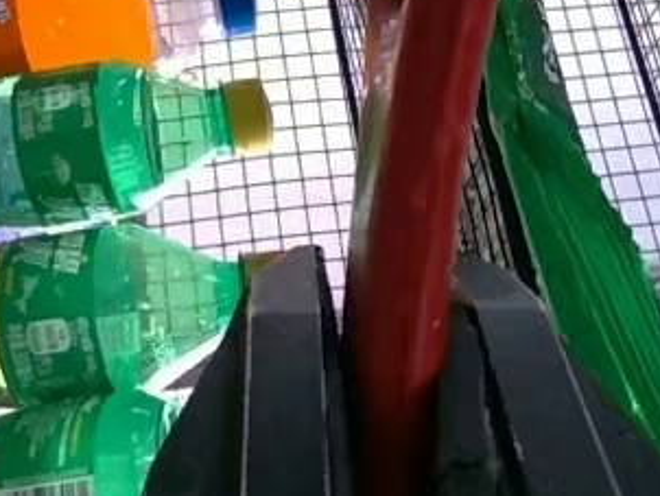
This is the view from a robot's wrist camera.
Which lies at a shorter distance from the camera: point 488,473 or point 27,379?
point 488,473
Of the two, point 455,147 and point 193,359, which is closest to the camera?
point 455,147
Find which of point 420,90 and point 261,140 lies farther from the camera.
point 261,140
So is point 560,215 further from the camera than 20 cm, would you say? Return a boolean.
false
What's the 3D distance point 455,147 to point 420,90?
roughly 0.5 cm
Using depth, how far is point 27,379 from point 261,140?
roughly 12.4 cm
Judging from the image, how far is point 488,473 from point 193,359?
roughly 24.6 cm
